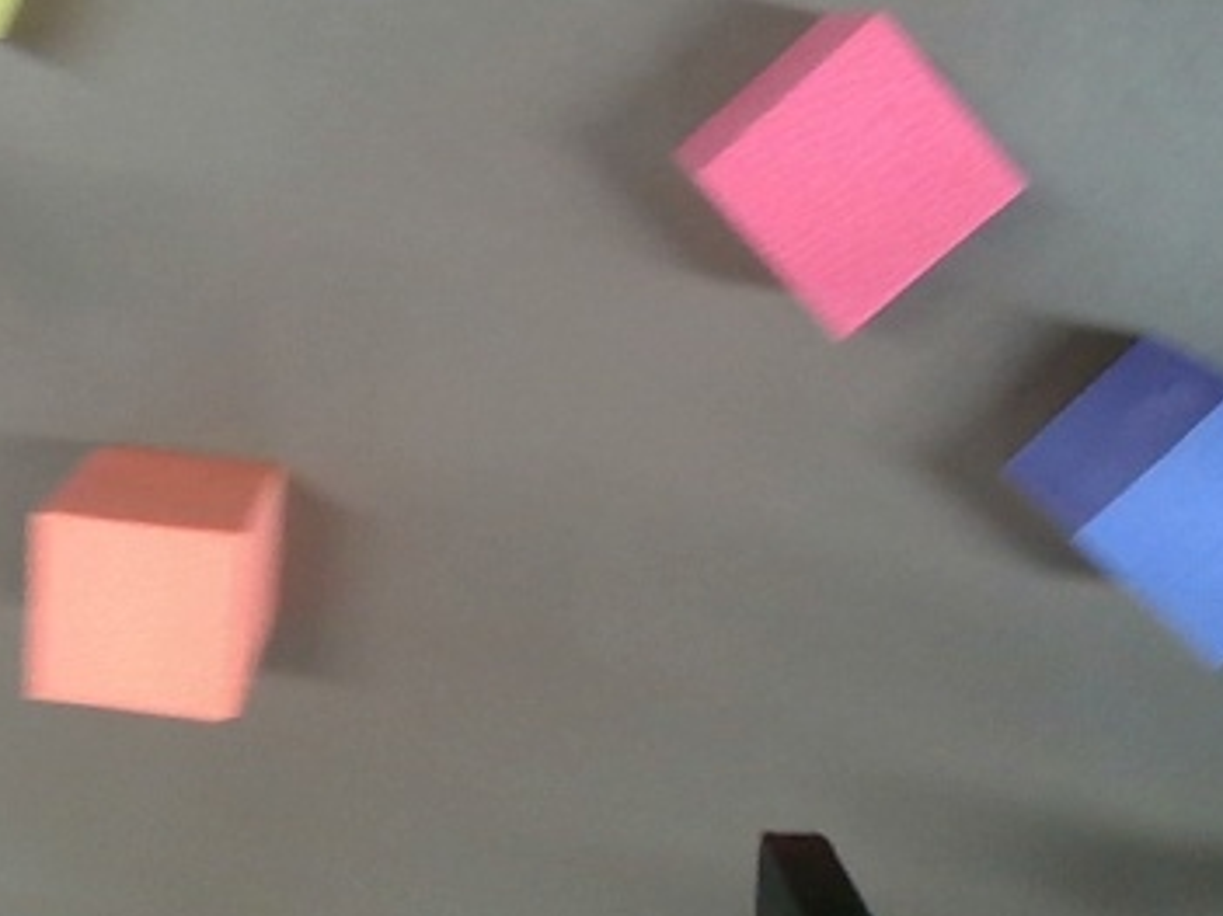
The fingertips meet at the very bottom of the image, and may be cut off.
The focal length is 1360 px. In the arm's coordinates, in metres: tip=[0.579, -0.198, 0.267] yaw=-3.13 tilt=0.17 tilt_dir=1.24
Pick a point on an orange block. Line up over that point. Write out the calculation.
Orange block: pixel (158, 583)
Where the gripper would land: (458, 382)
Gap right in the image ≈ -0.085 m
Gap up in the image ≈ -0.044 m
Image right, in the arm's axes = (cos(yaw), sin(yaw)) = (cos(-3.13), sin(-3.13)) = (-1.000, -0.012)
Image up, in the arm's axes = (-sin(yaw), cos(yaw)) = (0.012, -1.000)
Move = gap right × image right + gap up × image up = -0.085 × (-1.000, -0.012) + (-0.044) × (0.012, -1.000) = (0.084, 0.045) m
New position = tip + move = (0.579, -0.198) + (0.084, 0.045) = (0.663, -0.153) m
Distance to move = √(0.084² + 0.045²) = 0.095 m
Lined up before moving (within 0.02 m)? 0.095 ≥ 0.02, so no
